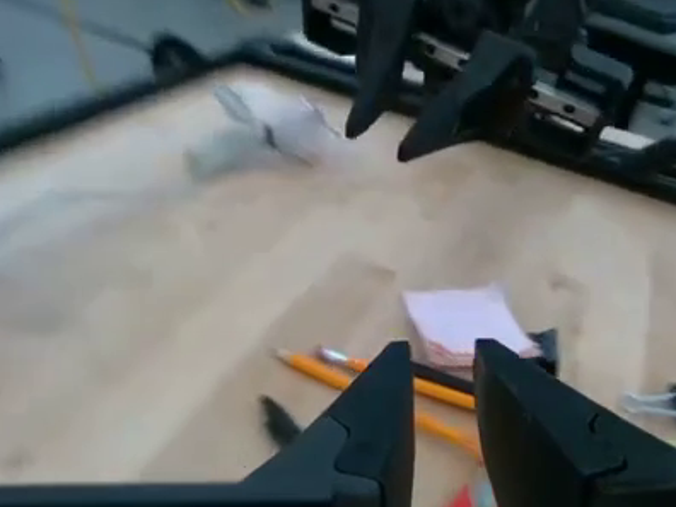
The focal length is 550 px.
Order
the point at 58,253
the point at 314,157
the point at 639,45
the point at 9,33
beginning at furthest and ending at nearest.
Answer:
the point at 9,33 > the point at 639,45 > the point at 314,157 > the point at 58,253

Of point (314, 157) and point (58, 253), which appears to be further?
point (314, 157)

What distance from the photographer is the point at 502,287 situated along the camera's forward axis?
0.420 m

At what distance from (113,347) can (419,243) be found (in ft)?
0.789

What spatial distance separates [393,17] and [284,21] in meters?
3.872

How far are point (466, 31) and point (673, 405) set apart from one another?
26.5 cm

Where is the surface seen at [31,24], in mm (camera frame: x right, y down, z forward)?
(-1711, -1284, 3263)

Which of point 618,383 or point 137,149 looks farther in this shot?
point 137,149

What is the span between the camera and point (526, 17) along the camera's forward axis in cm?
26.2

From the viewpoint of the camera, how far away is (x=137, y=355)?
33.5cm

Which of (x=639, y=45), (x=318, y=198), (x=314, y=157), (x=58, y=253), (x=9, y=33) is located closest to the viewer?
(x=58, y=253)

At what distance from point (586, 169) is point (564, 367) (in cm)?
31.2

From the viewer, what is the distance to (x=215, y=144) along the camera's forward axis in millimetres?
507

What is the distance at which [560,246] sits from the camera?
0.472 meters

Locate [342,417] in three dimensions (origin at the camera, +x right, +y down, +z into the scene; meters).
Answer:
(0.001, 0.022, 0.073)

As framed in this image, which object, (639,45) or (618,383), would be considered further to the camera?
(639,45)

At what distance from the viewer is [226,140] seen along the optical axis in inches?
20.11

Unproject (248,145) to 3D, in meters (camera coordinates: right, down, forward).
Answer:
(-0.081, -0.099, 0.518)

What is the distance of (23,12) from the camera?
3416 millimetres

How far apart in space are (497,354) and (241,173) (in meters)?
0.444

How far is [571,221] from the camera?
509mm

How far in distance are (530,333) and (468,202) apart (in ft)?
0.586

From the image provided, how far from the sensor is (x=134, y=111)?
0.592 meters
